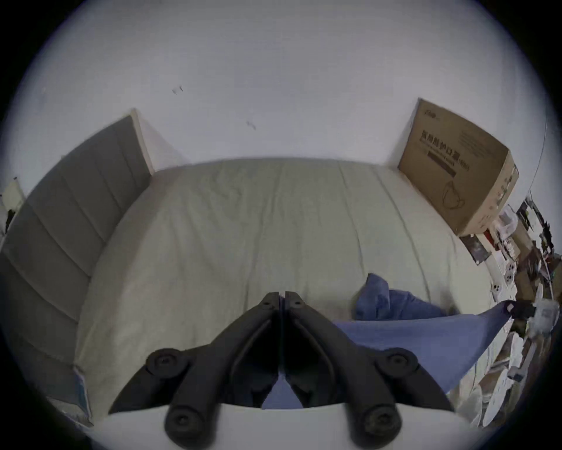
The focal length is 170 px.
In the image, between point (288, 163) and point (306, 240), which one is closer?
point (306, 240)

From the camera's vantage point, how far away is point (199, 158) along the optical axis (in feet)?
2.475

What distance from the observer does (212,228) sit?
46.0cm

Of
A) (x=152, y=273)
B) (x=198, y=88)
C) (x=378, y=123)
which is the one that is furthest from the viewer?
(x=378, y=123)

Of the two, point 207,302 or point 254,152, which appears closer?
point 207,302

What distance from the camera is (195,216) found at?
49.5 centimetres

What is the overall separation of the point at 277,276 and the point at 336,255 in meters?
0.164

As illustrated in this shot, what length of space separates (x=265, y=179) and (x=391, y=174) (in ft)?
2.328

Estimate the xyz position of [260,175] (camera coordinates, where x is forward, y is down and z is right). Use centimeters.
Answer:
(66.8, -20.8, -8.8)

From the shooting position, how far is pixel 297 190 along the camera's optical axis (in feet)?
1.967

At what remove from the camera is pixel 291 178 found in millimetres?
658

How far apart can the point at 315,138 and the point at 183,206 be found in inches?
26.68

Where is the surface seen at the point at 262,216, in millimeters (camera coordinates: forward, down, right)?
(501, -29, -55)

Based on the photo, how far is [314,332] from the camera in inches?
2.58

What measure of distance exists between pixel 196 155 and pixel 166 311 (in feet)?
2.429

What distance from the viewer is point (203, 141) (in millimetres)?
695

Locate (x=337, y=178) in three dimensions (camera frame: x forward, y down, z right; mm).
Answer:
(684, -208, 248)

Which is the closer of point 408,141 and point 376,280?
point 376,280

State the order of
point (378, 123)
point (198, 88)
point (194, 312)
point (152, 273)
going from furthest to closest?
point (378, 123)
point (198, 88)
point (152, 273)
point (194, 312)

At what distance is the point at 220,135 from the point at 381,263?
2.731 ft

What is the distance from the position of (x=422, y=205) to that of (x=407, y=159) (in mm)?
379

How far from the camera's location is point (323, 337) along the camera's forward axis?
6.1 cm

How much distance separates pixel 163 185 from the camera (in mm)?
626
